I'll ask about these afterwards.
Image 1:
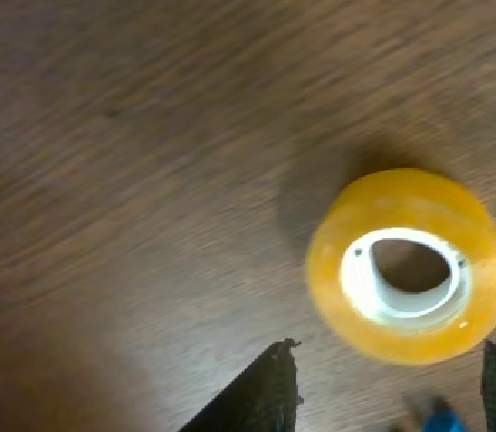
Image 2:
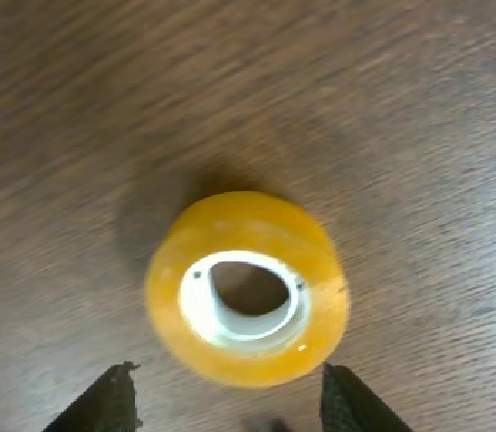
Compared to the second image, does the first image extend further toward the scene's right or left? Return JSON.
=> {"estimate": "left"}
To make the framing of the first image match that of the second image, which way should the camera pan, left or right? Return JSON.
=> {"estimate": "right"}
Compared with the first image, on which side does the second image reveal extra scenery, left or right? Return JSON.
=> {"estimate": "right"}
